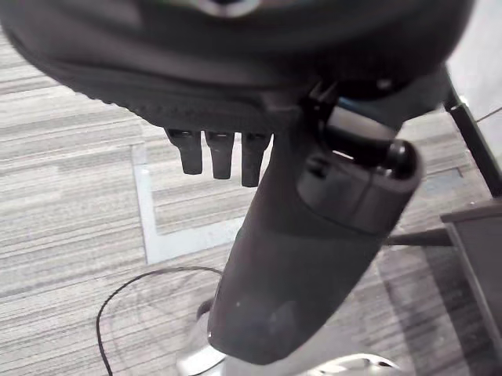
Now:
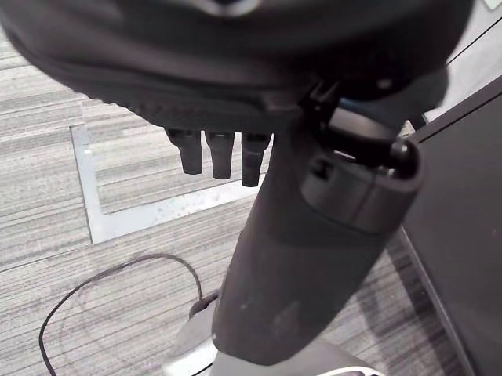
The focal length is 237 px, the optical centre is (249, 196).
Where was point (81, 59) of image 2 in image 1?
on the gripper
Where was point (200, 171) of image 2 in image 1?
moved
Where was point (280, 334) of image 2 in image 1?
on the gripper
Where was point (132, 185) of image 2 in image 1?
moved
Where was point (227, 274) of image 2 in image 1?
moved
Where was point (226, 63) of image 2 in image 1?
on the gripper
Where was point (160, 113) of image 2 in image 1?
on the gripper
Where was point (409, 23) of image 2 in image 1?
on the gripper
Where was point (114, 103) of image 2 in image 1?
on the gripper
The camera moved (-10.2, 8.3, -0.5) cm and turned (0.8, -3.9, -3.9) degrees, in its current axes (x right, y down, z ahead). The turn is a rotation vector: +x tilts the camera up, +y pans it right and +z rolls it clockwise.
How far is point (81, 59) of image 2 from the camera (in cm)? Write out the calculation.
In image 1: it moves with the camera, so can't triangulate
Depth by eye ≈ 4.4 cm
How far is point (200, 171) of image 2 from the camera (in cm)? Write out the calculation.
In image 1: it moved, so can't triangulate
Depth by eye ≈ 6.3 cm
